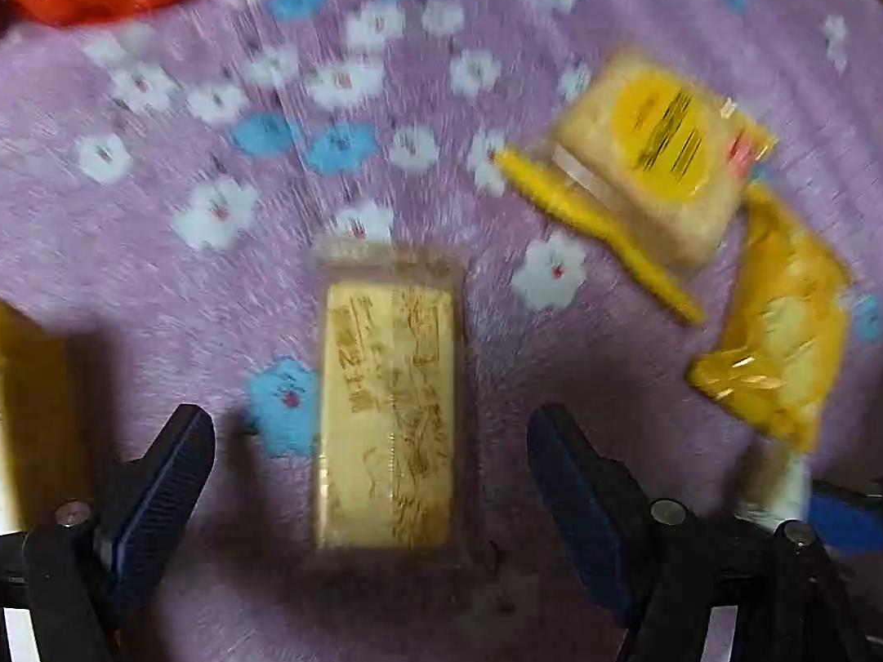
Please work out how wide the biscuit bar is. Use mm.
36 mm
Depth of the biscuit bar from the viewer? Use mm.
122 mm
